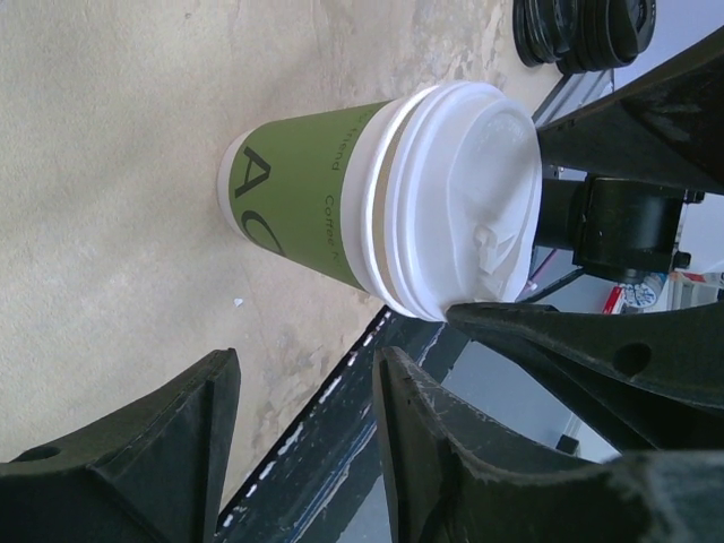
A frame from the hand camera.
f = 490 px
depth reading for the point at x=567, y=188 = 42.8 centimeters
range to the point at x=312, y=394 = 32.3 centimeters
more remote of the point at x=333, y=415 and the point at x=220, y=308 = the point at x=333, y=415
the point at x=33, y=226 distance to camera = 17.9 centimeters
